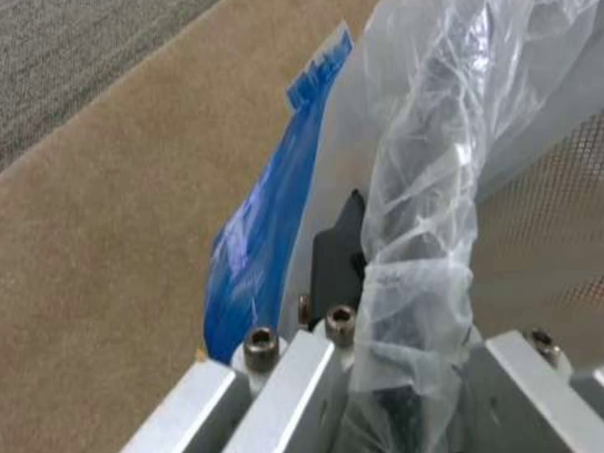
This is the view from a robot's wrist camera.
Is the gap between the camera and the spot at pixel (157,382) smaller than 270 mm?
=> No.
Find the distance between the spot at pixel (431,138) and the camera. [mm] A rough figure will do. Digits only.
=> 101
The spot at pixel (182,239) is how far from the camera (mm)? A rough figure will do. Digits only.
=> 490
